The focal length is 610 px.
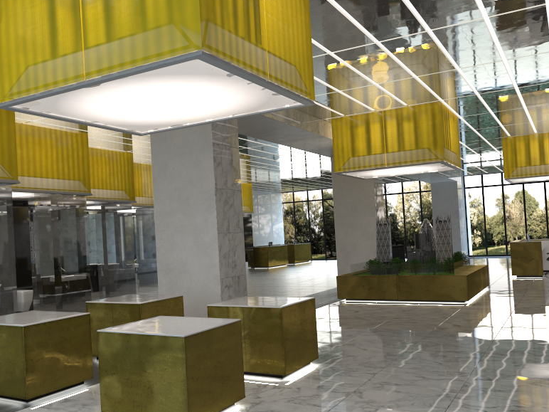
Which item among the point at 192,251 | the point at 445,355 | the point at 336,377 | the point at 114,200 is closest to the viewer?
the point at 336,377

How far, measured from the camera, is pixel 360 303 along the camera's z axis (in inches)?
807

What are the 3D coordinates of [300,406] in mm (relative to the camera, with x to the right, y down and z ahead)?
(318, 2631, 8307)

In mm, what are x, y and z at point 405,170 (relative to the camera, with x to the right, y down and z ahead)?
(4020, -1118, 21792)

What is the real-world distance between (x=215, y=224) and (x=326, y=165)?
22.1 meters

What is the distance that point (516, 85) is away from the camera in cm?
1895

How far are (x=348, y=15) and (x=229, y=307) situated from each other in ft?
17.7

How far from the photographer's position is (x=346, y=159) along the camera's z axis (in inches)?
818

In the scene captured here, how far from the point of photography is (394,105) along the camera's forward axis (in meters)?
19.8

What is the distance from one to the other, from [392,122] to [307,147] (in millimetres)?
3808

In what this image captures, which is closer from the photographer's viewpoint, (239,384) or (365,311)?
(239,384)

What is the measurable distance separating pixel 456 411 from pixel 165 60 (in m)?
5.52

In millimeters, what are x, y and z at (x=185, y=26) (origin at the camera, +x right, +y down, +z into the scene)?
(-896, -1849, 6348)

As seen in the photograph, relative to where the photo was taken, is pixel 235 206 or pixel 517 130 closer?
pixel 235 206

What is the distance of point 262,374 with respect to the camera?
32.6 feet

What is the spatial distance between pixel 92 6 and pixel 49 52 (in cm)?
79

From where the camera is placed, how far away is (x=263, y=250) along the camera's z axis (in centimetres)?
4388

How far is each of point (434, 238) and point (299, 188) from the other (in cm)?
2701

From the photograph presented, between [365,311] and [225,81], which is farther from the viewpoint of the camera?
[365,311]

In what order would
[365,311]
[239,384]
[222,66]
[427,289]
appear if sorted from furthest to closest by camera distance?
[427,289] > [365,311] > [239,384] > [222,66]

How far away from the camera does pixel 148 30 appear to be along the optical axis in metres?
6.52

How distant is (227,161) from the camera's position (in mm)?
14306

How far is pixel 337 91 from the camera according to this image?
56.1 feet
